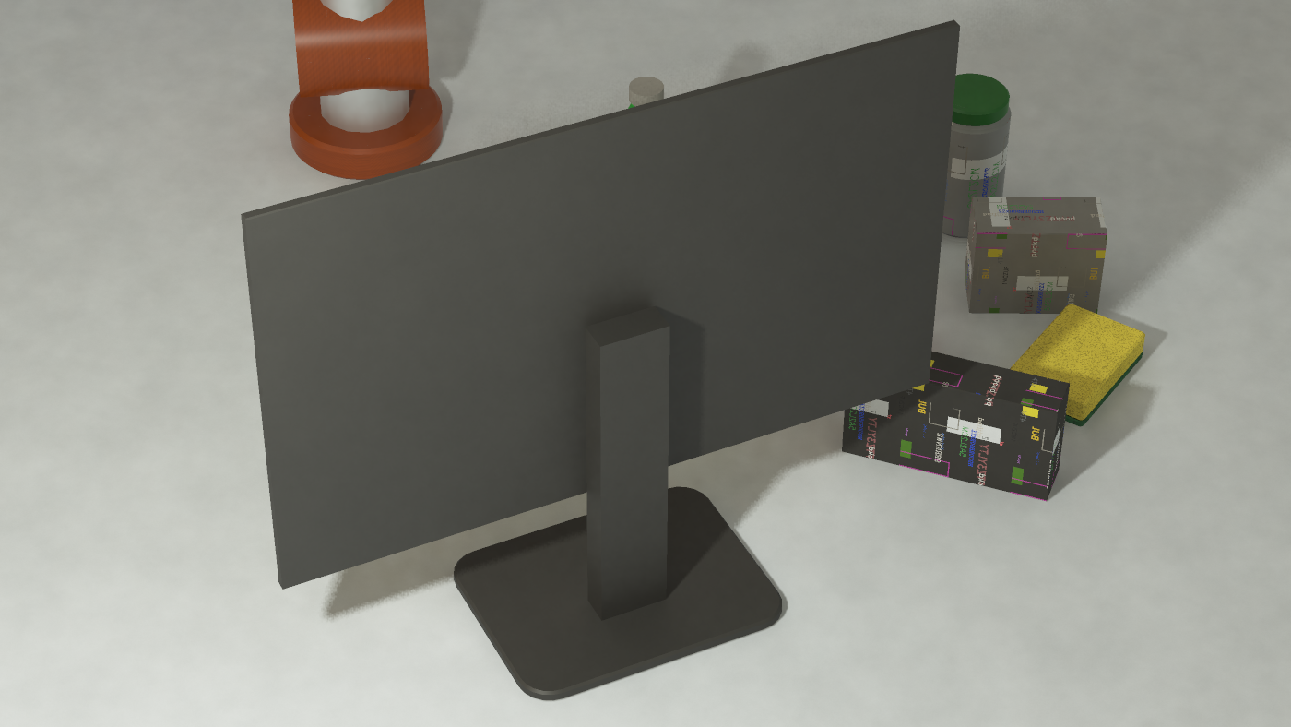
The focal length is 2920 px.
How far is pixel (x=838, y=405) from me, looking through this camera (meters)? No need to be exact.

2.2

Which of the jar at pixel (x=976, y=148) and the monitor at pixel (x=600, y=344) is at the greater distance from the camera?

jar

Give me the depth of the box at pixel (x=1035, y=254). [meters] No need to be exact.

2.5

Report the depth value at pixel (x=631, y=506). [meters] No need to be exact.

2.2

What is the Euclidean distance between pixel (x=31, y=581) and pixel (x=959, y=255) (meters)? No need to be exact.

0.9

At what distance from the camera does pixel (x=31, y=581) appear (meters)? No need to be exact.

2.3

